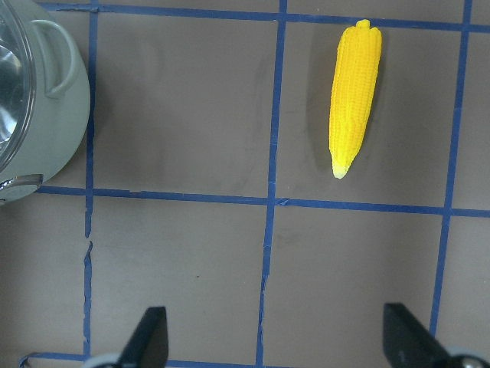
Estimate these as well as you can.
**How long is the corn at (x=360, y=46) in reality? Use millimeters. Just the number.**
188

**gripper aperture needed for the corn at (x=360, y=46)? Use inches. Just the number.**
1.9

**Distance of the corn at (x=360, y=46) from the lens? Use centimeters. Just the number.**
40.8

